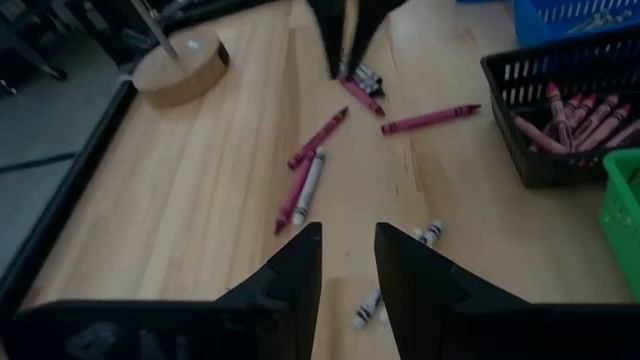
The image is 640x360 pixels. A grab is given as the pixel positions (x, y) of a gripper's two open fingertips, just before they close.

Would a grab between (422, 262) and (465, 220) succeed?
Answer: No

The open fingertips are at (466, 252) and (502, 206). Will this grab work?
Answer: No

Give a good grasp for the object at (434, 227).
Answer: [[411, 255], [451, 209]]

